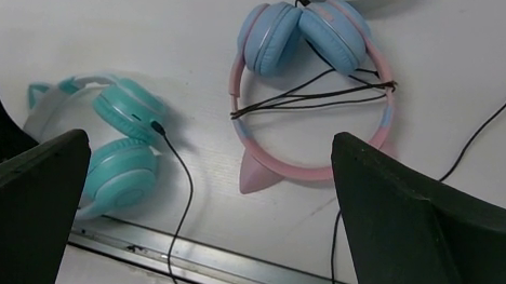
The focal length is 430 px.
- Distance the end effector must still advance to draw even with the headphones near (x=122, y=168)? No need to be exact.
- That'd be 137 mm.
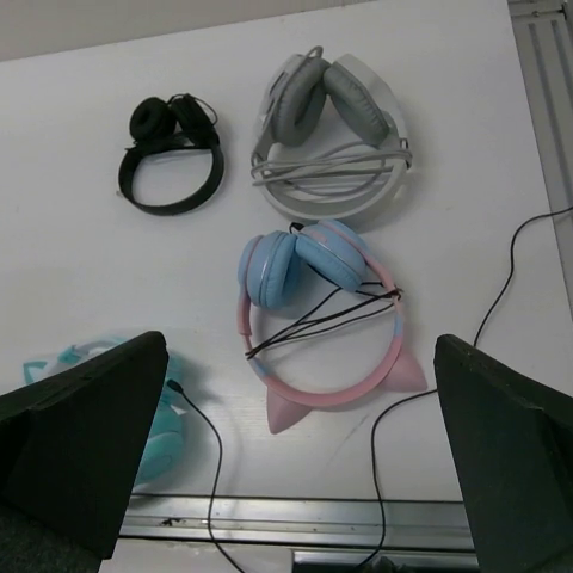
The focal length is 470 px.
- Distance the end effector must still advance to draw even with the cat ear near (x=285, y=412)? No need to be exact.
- That'd be 133 mm.
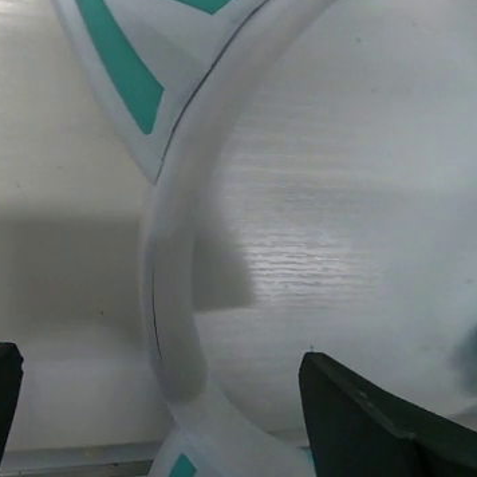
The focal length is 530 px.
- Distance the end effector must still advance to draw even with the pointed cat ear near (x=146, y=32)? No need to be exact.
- That'd be 27 mm.
